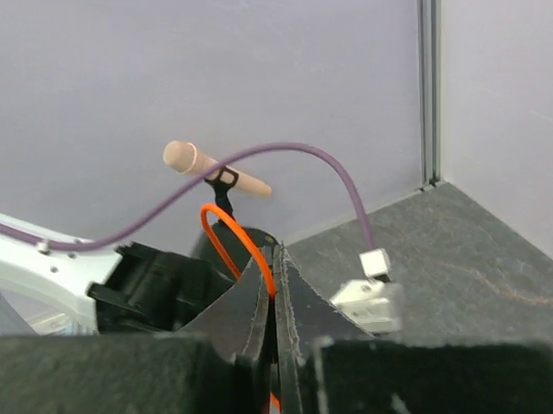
Q1. Along the viewing direction, how far away is the surface at (283, 152)?
A1. 0.864 m

Q2. camera to the surface at (16, 82) distance pls
A2. 0.657 m

Q3. If you measured from the camera, would the surface at (124, 0) or the surface at (402, 125) be closer?
A3. the surface at (124, 0)

Q4. how far is it the surface at (177, 209) to the surface at (283, 152)
A4. 0.232 m

